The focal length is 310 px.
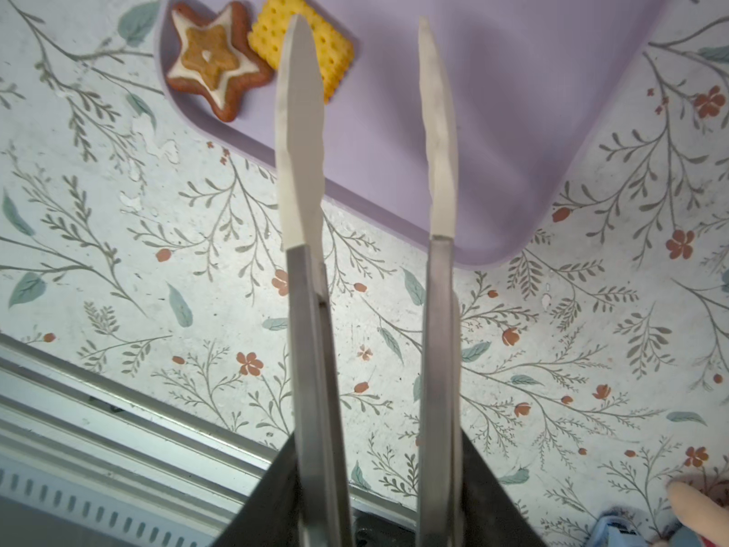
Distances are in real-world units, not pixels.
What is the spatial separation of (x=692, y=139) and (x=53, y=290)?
40.8cm

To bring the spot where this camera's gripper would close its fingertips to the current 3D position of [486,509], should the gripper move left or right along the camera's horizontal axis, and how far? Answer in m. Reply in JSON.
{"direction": "right", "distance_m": 0.020}

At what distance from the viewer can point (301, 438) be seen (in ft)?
0.218

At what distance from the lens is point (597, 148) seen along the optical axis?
0.171 meters

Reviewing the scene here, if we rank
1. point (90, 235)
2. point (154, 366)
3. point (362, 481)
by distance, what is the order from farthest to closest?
point (362, 481)
point (154, 366)
point (90, 235)

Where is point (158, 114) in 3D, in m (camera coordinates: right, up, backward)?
(-0.117, 0.085, -0.179)

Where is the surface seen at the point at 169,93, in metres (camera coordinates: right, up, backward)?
(-0.100, 0.087, -0.161)

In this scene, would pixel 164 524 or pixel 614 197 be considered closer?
pixel 614 197

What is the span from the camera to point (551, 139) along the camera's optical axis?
170 millimetres

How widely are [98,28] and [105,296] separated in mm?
147

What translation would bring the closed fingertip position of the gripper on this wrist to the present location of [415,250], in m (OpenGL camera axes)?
(0.028, 0.063, -0.097)

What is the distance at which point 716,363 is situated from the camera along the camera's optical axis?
203 mm

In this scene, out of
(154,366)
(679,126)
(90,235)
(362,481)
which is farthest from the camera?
(362,481)

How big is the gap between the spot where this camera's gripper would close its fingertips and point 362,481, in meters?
0.182

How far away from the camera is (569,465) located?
232mm

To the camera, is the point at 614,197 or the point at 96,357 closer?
the point at 614,197

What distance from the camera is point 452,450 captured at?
6.2 cm

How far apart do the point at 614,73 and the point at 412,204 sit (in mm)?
128

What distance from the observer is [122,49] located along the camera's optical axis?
0.561ft

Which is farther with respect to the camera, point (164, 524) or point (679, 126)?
point (164, 524)

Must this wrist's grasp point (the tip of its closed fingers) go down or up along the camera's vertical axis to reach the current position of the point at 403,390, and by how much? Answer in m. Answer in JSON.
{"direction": "down", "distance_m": 0.030}

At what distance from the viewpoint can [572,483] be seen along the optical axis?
237 millimetres

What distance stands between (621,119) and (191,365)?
0.311 meters

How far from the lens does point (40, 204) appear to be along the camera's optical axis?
19.7cm

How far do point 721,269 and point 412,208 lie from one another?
0.205m

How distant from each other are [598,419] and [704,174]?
6.54 inches

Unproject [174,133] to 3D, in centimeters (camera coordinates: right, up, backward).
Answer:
(-11.0, 7.6, -18.1)
